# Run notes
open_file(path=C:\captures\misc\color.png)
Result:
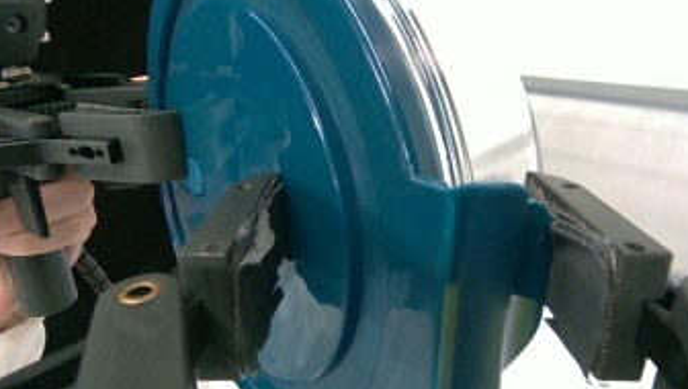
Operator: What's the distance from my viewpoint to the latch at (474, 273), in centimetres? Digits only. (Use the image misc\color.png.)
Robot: 6.6
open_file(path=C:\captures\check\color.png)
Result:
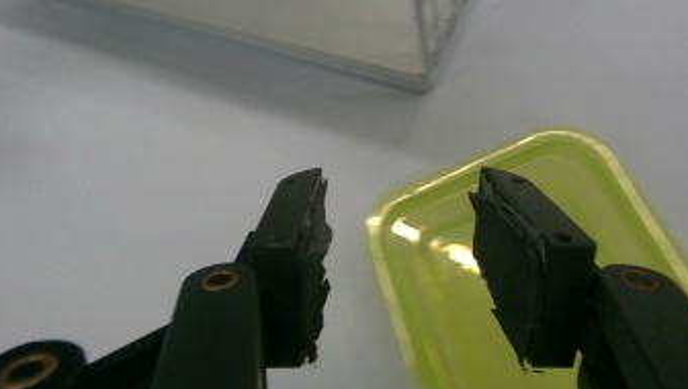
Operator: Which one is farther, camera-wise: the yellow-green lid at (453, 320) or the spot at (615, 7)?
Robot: spot at (615, 7)
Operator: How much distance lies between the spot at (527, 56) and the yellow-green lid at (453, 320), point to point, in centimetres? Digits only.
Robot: 16.1
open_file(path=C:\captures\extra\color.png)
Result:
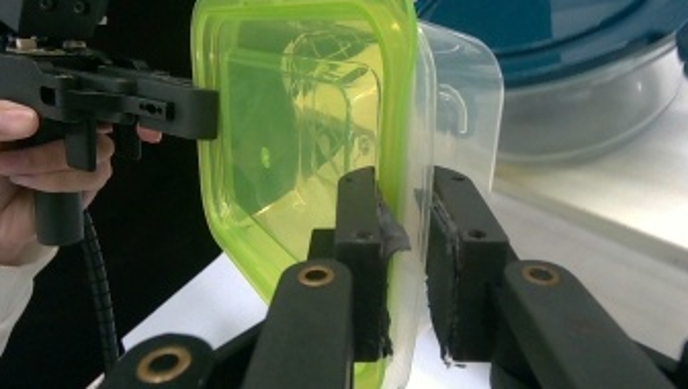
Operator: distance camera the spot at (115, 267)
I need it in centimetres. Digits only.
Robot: 126.1
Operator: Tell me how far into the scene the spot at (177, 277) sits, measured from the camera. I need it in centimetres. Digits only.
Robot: 138.5
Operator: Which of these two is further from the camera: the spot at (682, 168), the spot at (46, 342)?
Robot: spot at (46, 342)
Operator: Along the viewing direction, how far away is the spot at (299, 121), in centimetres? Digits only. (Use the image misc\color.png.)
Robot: 8.8
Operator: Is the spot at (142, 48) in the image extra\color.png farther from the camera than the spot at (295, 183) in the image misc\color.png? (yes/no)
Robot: Yes
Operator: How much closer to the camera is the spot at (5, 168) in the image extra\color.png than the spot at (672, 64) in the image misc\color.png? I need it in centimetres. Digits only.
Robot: 9.5
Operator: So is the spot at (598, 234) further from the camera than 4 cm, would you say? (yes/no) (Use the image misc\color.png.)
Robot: Yes
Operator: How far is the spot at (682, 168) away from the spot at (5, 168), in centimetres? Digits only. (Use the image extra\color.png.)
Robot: 33.6
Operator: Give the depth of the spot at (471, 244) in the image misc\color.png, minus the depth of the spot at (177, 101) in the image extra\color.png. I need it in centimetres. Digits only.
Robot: -14.0
